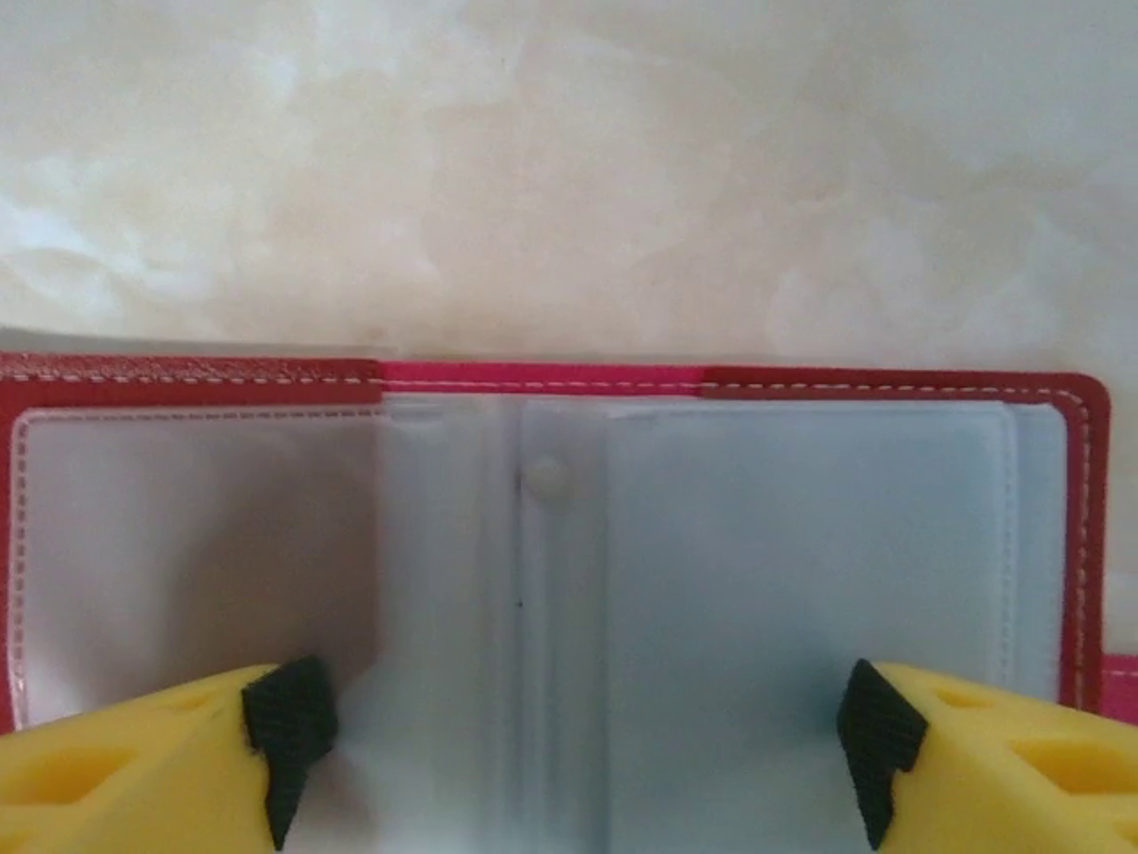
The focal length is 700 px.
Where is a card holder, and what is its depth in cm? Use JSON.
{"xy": [591, 612], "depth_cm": 9.2}
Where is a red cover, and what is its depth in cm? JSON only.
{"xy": [38, 381], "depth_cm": 9.1}
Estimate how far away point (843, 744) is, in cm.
9.8
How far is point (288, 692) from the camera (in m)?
0.090
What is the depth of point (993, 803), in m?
0.063
